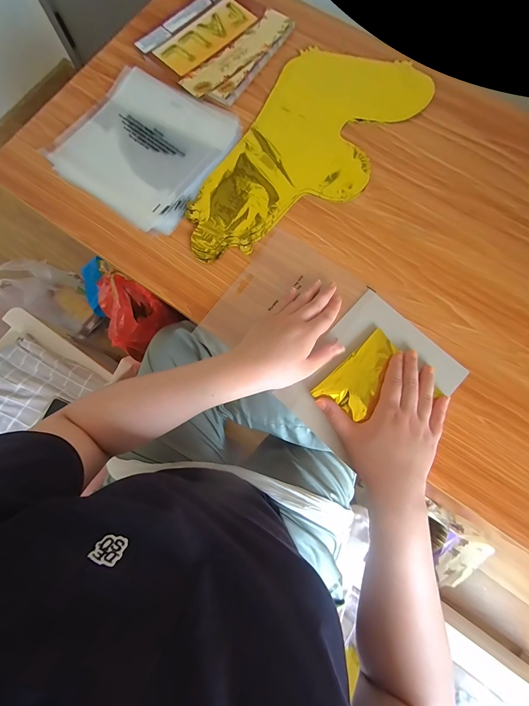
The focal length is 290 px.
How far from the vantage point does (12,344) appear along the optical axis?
74.4cm

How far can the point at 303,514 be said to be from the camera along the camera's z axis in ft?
1.69

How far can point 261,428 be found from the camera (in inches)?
21.48

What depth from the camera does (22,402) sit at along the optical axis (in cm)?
69.4

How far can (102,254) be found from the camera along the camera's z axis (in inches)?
16.48

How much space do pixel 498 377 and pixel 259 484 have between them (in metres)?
0.39

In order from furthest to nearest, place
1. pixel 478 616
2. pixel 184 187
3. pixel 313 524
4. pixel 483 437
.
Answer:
pixel 478 616 > pixel 313 524 > pixel 184 187 > pixel 483 437

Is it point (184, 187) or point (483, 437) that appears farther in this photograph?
point (184, 187)

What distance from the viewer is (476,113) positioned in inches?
17.78

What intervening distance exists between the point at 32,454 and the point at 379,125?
1.997 ft

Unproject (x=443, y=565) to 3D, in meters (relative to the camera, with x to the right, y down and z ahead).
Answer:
(0.517, 0.614, 0.846)

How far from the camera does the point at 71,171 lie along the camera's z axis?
43.5cm

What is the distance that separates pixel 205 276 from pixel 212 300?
35 millimetres

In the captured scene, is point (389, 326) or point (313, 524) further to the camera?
point (313, 524)

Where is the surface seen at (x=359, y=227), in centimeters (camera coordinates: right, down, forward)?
(13.5, -17.7, 41.4)

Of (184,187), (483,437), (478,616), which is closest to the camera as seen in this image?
(483,437)

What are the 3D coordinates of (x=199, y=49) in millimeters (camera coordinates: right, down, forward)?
(-102, -479, 462)

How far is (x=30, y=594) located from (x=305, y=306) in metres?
0.34

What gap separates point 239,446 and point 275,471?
0.597 feet

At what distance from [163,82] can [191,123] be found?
0.263 feet

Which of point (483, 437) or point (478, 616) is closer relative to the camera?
point (483, 437)

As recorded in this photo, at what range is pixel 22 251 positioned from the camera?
1.29 m

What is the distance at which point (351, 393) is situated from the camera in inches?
14.20
